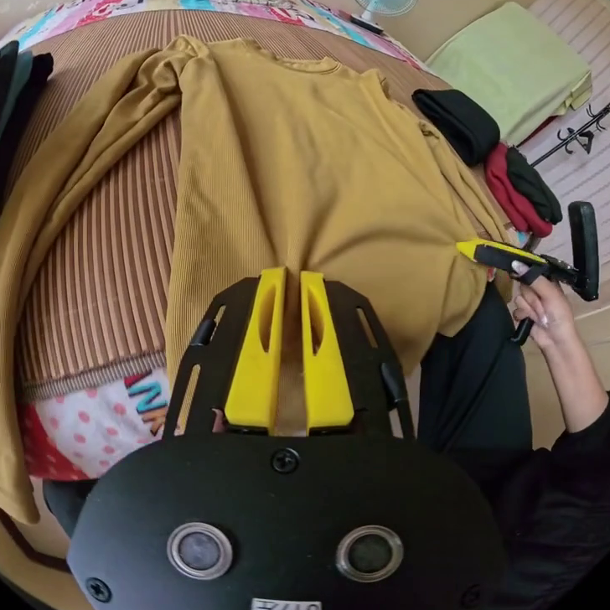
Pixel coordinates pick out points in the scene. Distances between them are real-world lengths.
### distance the spot at x=447, y=111 and the spot at x=124, y=230
Reply in plain English.
Approximately 28.2 inches.

### Could you estimate how far the spot at x=129, y=363 is from the camera? Reply in plain English.
Its depth is about 4.7 inches.

### Work out how far the spot at x=441, y=111 is from the camera's viewpoint. Reply in plain English.
The camera is 16.2 inches from the spot at x=441, y=111.

### In this picture, how far from the camera is the spot at x=142, y=316? Reply in plain English.
About 5.0 inches from the camera.

### Would the spot at x=124, y=230 be more than 10 inches from the camera in this shot?
No

### Of the spot at x=447, y=111 and the spot at x=105, y=284, which sits deeper in the scene? Reply in plain English.
The spot at x=447, y=111, I'd say.

### What's the distance from my viewpoint to the spot at x=127, y=122? Reply in plain English.
Roughly 5.5 inches from the viewpoint.

